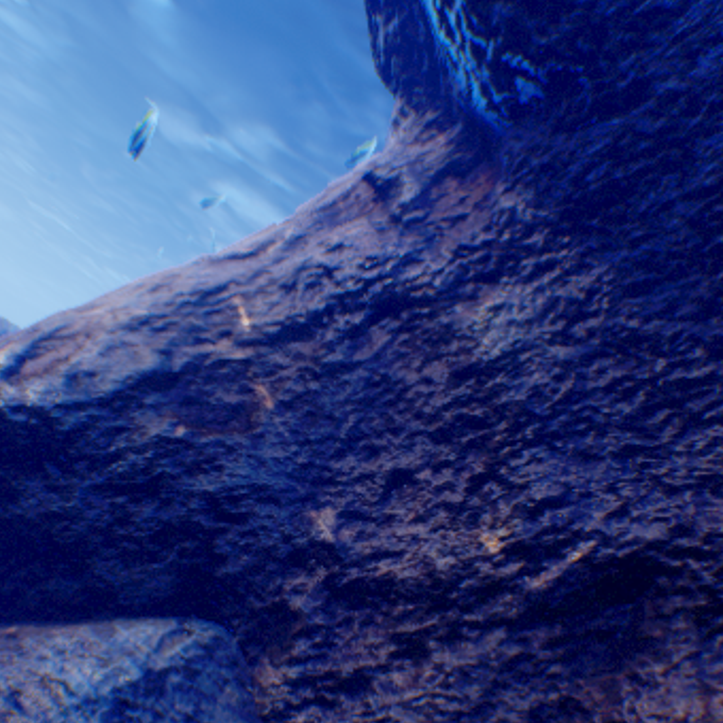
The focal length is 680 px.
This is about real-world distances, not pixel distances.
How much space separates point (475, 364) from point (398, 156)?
5.72 ft

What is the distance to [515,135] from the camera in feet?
13.2

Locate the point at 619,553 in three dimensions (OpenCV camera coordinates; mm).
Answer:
(1173, 895, 3092)

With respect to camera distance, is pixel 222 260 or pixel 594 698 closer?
pixel 594 698

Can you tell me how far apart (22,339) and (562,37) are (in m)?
3.40

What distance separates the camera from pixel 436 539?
11.5ft

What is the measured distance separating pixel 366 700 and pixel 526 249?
2.54 meters

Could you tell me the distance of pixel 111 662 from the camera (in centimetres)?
311

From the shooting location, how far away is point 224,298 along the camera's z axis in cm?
436

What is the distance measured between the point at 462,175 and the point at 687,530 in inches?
98.7

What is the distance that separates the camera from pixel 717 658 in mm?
2690

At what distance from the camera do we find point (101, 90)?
754 inches

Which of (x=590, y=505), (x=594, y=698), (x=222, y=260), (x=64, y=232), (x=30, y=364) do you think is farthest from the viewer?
(x=64, y=232)

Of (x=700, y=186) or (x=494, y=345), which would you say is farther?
(x=494, y=345)

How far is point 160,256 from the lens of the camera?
99.6 ft

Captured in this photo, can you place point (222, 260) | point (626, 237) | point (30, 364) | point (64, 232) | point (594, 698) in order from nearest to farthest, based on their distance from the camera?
point (594, 698) → point (626, 237) → point (30, 364) → point (222, 260) → point (64, 232)

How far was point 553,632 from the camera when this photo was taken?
3.11 metres

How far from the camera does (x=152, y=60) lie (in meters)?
16.5

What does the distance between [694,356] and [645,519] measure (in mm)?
806

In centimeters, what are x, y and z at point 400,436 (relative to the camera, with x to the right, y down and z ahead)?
(21, 45, 388)

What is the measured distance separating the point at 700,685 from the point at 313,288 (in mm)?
2967

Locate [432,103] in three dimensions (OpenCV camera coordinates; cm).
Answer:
(45, -165, 497)

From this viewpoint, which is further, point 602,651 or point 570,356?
point 570,356
